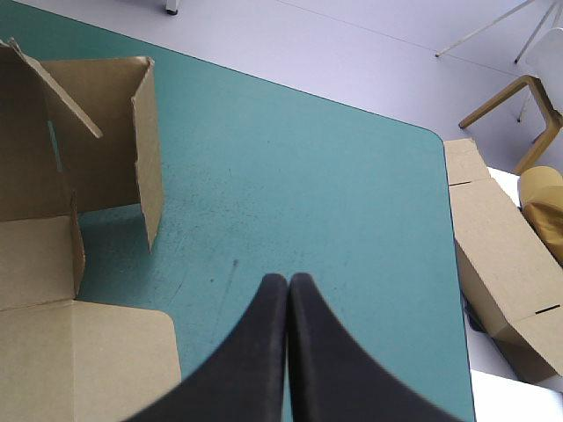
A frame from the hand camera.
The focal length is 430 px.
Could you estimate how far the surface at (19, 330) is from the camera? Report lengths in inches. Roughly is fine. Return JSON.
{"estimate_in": 17}
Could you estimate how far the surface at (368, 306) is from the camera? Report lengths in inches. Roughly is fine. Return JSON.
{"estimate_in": 22}
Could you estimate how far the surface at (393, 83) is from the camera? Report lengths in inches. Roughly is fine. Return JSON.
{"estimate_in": 95}
